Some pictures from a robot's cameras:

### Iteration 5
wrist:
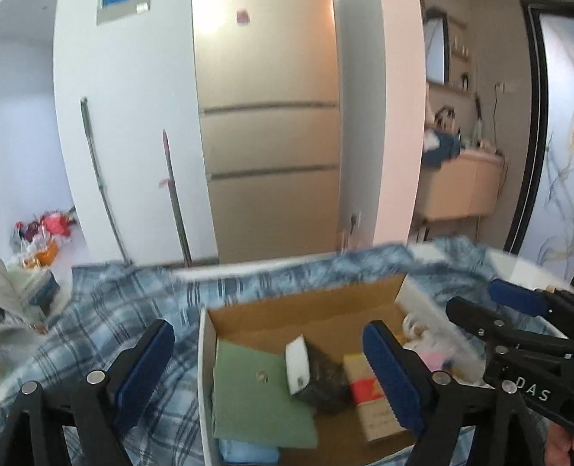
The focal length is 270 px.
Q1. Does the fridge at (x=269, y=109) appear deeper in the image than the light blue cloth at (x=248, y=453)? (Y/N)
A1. Y

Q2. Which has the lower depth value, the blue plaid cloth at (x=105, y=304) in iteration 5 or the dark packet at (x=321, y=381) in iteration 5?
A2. The dark packet

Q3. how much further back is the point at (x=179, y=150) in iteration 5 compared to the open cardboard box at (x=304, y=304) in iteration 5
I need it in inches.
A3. 41.1 in


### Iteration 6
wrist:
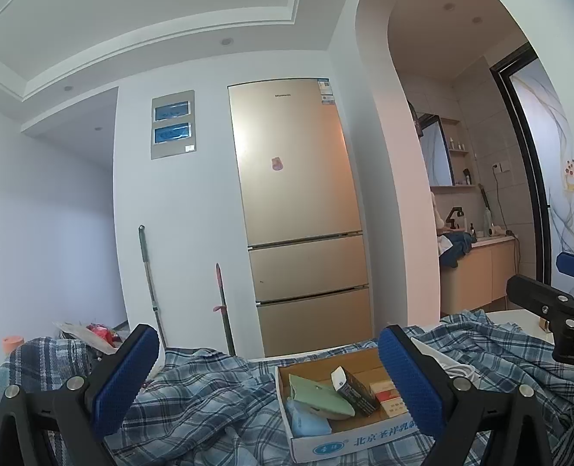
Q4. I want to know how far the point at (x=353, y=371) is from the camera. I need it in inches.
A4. 15.0 in

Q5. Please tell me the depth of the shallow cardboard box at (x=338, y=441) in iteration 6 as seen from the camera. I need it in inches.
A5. 7.7 in

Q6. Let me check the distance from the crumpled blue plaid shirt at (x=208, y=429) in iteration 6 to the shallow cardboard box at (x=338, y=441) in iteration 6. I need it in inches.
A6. 5.8 in

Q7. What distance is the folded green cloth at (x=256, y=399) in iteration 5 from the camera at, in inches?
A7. 5.9 in

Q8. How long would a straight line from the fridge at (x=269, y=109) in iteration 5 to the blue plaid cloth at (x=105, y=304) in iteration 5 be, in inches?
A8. 32.5 in

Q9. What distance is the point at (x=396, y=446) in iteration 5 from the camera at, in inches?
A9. 5.9 in

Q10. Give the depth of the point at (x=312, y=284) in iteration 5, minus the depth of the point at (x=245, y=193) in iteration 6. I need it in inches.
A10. -31.4 in

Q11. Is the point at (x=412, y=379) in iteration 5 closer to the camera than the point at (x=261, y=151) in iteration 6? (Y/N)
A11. Y

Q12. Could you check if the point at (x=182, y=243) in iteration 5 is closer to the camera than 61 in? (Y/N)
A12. Y

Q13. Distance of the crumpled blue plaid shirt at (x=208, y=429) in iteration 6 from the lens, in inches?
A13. 9.1 in

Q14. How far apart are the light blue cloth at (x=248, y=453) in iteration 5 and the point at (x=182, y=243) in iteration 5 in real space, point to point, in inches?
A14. 47.0 in

